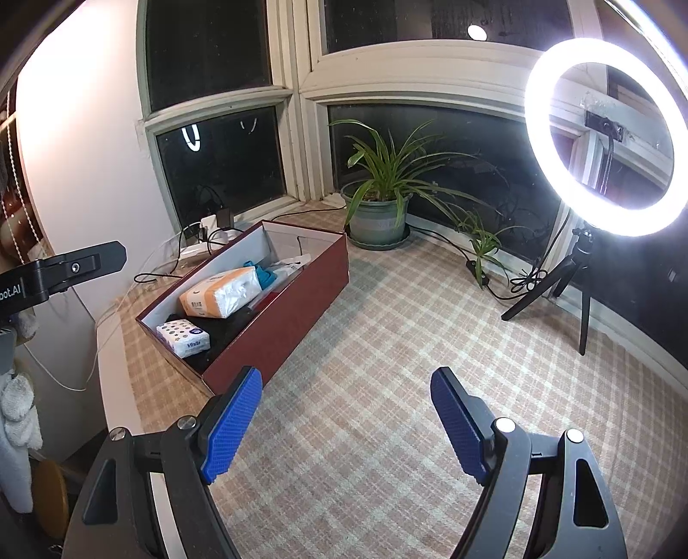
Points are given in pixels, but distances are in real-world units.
Point x=150, y=201 and point x=384, y=205 sit about 52 cm from each other.
Relative to the camera, point x=364, y=150 sits at a depth of 50 cm.
Relative to the camera, point x=150, y=201 is deeper than point x=556, y=360 by 14 cm.
The range offset of point x=287, y=110 beyond point x=476, y=272 is 16 cm.
Comparing point x=384, y=205 and point x=440, y=246, the smaller distance from the camera belongs to point x=384, y=205.
